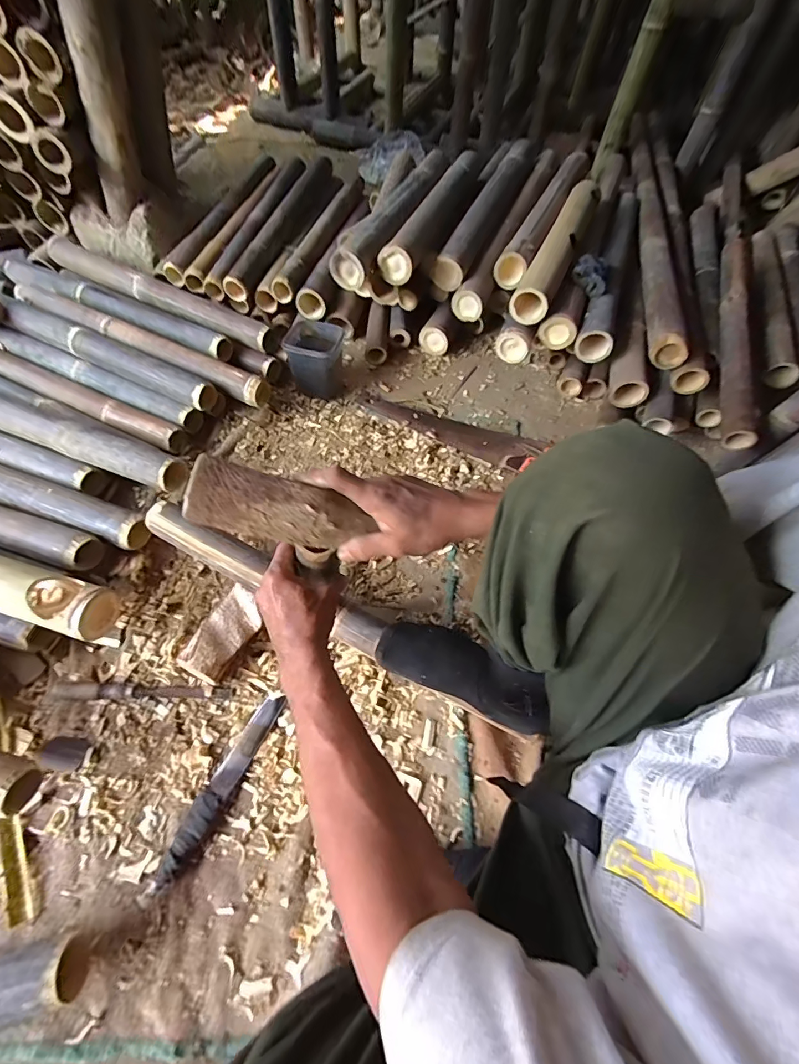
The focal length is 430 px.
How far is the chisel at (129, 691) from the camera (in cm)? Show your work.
Endpoints: (47, 691), (234, 691)
Physical size ≈ 27.4 cm
Size in pixels = 234 - 47 = 187 px
Depth = focal length · physical size / size in pixels = 430 · 27.4 / 187 = 63.0 cm
